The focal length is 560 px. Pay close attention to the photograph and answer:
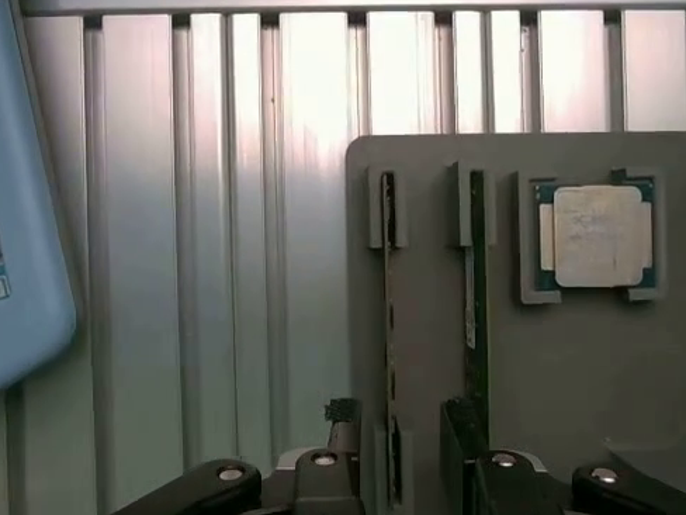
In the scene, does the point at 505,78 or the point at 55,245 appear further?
the point at 505,78

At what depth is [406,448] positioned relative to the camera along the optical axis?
0.233 metres

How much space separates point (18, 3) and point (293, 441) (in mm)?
235

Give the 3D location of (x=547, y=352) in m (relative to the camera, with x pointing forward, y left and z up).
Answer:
(0.246, -0.092, -0.042)

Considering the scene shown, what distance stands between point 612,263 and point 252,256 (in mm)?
158

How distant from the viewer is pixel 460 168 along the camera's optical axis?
0.734ft

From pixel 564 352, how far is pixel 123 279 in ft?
0.660

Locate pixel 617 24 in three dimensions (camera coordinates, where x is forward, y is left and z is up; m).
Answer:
(0.253, -0.131, 0.111)

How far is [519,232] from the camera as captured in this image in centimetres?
23.5

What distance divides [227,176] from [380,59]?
0.089 m

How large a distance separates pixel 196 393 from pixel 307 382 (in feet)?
0.166

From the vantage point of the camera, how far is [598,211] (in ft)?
0.760

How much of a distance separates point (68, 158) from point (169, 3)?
8.4 cm

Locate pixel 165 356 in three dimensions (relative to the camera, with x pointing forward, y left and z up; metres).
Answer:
(0.253, 0.080, -0.045)

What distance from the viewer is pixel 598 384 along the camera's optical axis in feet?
0.810

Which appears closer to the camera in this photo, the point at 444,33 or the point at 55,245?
the point at 55,245

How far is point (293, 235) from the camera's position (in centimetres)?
25.2

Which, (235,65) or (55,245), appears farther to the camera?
(235,65)

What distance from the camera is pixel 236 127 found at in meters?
0.252

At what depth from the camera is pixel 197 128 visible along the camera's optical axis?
25.2cm

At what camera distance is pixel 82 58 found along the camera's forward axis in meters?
0.251
